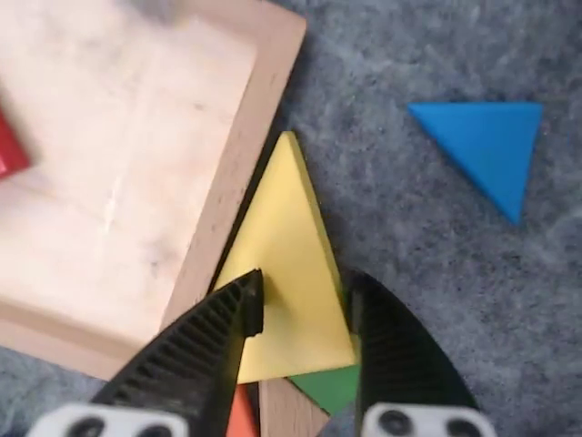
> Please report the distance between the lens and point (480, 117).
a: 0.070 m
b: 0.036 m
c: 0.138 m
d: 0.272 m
d
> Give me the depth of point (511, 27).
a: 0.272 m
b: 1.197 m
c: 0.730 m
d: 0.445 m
a
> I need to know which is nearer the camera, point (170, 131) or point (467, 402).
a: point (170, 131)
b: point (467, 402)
b
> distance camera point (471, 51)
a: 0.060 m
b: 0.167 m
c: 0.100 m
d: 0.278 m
d
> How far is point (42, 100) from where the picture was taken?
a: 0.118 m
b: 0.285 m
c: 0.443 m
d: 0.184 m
b
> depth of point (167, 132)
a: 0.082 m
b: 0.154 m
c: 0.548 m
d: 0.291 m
d
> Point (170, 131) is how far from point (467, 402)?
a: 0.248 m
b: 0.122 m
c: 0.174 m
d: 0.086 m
a
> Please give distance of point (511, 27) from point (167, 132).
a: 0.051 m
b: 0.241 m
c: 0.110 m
b
